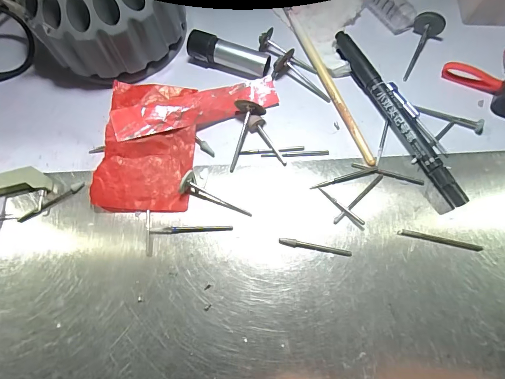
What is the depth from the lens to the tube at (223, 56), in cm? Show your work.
Edges: (186, 41), (269, 68)
Actual size across the view ≈ 6.1 cm
Size in the image = √((269 - 186)² + (68 - 41)²) = 87 px
Focal length ≈ 330 px
Distance from the camera = focal length · actual size / size in the image = 330 · 6.1 / 87 = 23.1 cm
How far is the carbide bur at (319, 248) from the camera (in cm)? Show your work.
Edges: (278, 240), (351, 253)
Actual size across the view ≈ 4.3 cm
Size in the image = √((351 - 278)² + (253 - 240)²) = 74 px
Distance from the camera = focal length · actual size / size in the image = 330 · 4.3 / 74 = 19.2 cm
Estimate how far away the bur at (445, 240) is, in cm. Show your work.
Edges: (398, 231), (483, 249)
Actual size across the view ≈ 4.9 cm
Size in the image = √((483 - 398)² + (249 - 231)²) = 87 px
Distance from the camera = focal length · actual size / size in the image = 330 · 4.9 / 87 = 18.6 cm
